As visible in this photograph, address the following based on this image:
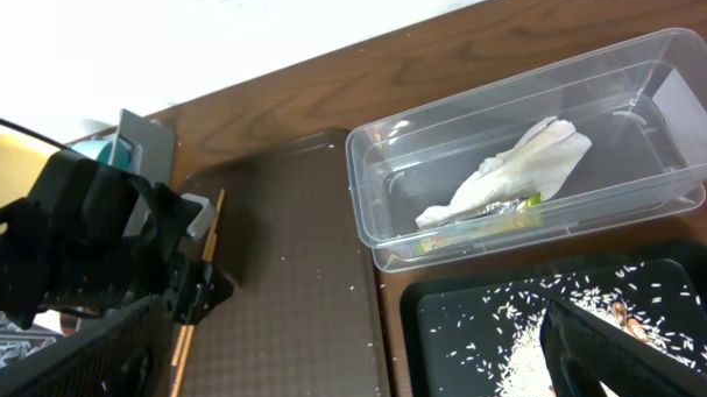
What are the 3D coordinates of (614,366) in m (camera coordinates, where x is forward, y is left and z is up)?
(0.070, -0.049, -0.031)

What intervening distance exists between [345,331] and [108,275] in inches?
9.41

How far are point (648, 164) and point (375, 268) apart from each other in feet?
0.979

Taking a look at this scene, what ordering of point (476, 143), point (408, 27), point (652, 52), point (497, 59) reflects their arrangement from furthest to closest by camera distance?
point (408, 27), point (497, 59), point (476, 143), point (652, 52)

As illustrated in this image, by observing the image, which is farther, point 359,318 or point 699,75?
point 359,318

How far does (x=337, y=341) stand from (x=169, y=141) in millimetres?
436

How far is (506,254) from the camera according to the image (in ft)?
1.290

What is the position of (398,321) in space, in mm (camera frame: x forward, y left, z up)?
(409, -49, -133)

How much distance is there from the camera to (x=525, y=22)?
49.0 centimetres

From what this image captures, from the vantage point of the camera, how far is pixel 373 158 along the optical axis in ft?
1.400

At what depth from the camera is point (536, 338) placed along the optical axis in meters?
0.358

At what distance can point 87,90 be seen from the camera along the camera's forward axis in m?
0.616

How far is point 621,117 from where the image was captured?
1.311 feet

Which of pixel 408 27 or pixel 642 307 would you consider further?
pixel 408 27

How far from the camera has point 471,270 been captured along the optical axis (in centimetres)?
40.0

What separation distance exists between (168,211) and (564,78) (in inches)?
16.20

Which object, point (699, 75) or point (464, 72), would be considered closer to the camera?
point (699, 75)

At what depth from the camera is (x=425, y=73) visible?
514 mm

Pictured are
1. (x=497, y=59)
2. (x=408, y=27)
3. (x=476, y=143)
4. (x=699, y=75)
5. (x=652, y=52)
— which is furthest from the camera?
(x=408, y=27)

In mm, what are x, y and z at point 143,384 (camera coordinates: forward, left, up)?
(85, 47, -42)

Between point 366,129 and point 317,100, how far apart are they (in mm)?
193

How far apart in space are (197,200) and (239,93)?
284 mm

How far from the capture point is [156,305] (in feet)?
0.298
